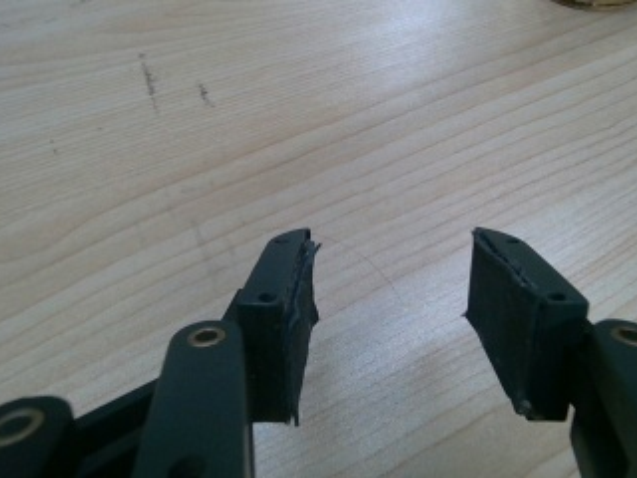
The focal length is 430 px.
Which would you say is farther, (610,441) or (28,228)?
(28,228)

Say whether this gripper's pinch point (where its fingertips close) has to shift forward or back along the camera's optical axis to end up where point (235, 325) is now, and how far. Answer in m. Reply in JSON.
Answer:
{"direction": "back", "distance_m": 0.039}

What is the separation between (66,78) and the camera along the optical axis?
0.666 ft

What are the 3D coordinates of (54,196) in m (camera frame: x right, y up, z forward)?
(-0.100, 0.016, 0.170)

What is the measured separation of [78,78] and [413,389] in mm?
195

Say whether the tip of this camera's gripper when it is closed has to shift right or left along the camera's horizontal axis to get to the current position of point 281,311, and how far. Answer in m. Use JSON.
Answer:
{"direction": "left", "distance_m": 0.024}

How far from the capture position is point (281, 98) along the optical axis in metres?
0.189

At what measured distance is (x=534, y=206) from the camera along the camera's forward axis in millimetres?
155

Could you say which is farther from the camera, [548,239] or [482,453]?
[548,239]

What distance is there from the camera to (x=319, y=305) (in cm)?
14.2

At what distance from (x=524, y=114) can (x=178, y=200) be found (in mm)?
145

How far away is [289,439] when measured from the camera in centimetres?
12.3

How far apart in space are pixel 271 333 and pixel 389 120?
0.129 meters

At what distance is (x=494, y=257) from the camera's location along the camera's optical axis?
0.284 feet

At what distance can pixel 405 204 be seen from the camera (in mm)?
159

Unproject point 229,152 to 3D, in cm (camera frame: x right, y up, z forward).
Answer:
(-3.5, 3.5, 17.6)

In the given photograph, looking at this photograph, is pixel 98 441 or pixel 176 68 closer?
pixel 98 441

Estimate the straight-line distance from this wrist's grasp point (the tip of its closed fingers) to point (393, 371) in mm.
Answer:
37

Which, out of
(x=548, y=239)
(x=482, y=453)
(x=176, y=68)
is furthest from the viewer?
(x=176, y=68)

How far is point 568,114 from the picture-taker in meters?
0.176

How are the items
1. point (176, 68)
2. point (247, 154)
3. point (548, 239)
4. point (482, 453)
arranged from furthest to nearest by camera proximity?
point (176, 68)
point (247, 154)
point (548, 239)
point (482, 453)

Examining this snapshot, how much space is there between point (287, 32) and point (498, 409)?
0.187 meters

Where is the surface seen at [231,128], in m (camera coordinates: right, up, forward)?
(-0.036, 0.046, 0.182)

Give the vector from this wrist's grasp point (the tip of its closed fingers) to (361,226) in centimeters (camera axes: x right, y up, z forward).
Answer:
(-0.2, 1.2, 4.3)

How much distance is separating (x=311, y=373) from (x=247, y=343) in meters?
0.061

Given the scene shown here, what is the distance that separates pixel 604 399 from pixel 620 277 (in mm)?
99

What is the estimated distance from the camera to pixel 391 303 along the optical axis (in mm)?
140
